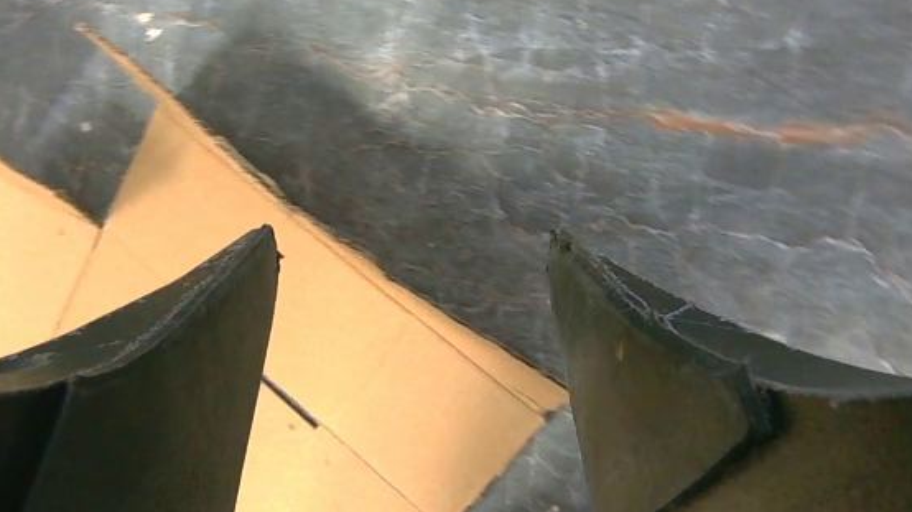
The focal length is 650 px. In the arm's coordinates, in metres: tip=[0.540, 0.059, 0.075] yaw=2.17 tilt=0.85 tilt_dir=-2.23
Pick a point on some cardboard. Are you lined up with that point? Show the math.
Cardboard: pixel (397, 412)
Spot straight below the gripper: (475, 206)
Offset right in the picture ≈ -0.028 m
Offset up in the picture ≈ -0.075 m
Picture right, in the arm's axes = (cos(yaw), sin(yaw)) = (cos(2.17), sin(2.17)) = (-0.564, 0.826)
Picture up, in the arm's axes = (-sin(yaw), cos(yaw)) = (-0.826, -0.564)
Move = offset right × picture right + offset up × picture up = -0.028 × (-0.564, 0.826) + (-0.075) × (-0.826, -0.564) = (0.078, 0.019) m
Target = tip + move = (0.540, 0.059) + (0.078, 0.019) = (0.618, 0.078) m
Length of the move = √(0.078² + 0.019²) = 0.080 m
Lined up (within 0.02 m)? 0.080 ≥ 0.02, so no
